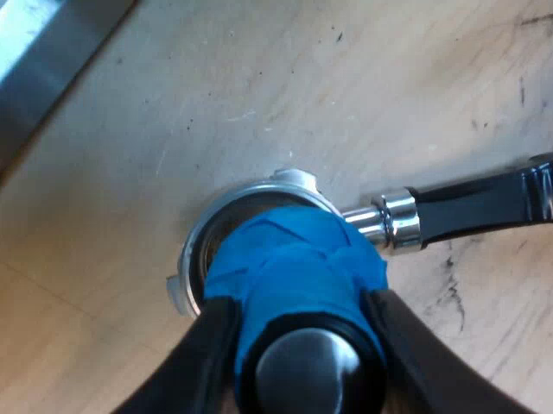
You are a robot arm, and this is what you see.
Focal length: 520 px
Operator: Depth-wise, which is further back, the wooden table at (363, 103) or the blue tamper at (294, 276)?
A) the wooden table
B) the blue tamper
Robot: A) the wooden table
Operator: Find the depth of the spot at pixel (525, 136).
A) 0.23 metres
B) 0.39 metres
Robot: A) 0.23 metres
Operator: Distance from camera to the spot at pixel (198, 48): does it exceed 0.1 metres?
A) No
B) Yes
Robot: B) Yes
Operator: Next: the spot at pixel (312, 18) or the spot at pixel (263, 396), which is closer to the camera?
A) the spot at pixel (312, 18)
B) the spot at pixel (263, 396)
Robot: B) the spot at pixel (263, 396)
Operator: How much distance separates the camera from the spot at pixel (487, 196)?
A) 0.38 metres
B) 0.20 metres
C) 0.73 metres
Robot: B) 0.20 metres
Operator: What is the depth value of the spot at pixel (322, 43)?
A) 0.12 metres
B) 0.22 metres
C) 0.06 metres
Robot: B) 0.22 metres
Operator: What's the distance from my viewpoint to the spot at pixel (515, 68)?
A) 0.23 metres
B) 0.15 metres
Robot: A) 0.23 metres
